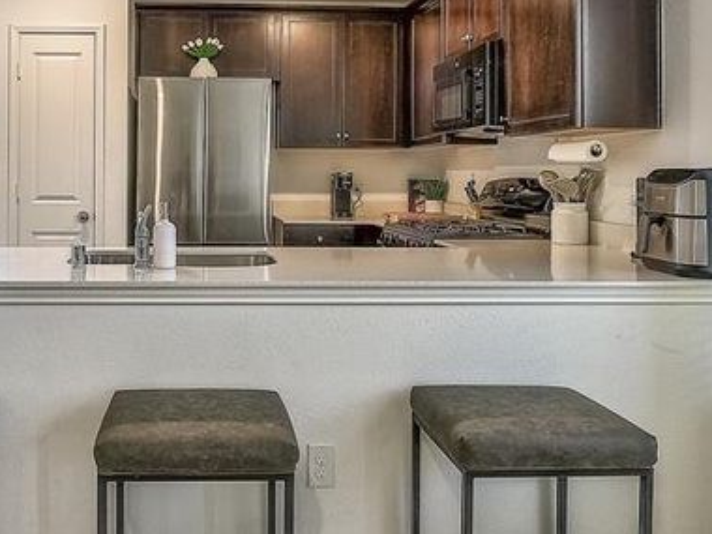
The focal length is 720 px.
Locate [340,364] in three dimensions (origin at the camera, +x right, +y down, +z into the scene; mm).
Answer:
(-70, 278, 2229)

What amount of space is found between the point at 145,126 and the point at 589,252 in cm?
256

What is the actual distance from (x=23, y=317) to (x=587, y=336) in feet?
5.53

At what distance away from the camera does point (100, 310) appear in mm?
2047

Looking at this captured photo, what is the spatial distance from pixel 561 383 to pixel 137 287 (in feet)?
4.26

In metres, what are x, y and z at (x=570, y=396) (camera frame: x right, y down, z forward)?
(0.55, 0.33, 2.20)

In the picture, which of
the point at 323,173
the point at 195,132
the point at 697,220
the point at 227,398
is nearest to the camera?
the point at 227,398

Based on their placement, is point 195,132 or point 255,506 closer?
point 255,506

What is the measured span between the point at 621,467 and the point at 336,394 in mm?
741

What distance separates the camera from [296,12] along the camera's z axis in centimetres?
483

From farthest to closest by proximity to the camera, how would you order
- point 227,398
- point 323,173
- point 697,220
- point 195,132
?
point 323,173 > point 195,132 > point 697,220 > point 227,398

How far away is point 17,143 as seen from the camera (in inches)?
160

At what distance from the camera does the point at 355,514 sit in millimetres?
2304

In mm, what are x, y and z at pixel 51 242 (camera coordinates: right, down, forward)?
(-1905, -144, 4205)

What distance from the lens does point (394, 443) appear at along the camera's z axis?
230cm

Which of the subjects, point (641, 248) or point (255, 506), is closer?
point (255, 506)

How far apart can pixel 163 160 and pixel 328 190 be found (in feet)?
5.19

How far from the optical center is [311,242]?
4802 mm

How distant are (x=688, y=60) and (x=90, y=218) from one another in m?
3.20

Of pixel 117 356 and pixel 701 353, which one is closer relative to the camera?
pixel 117 356

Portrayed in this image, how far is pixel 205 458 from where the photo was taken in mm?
1745

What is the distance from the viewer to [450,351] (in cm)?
229

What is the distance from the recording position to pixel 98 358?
2064mm
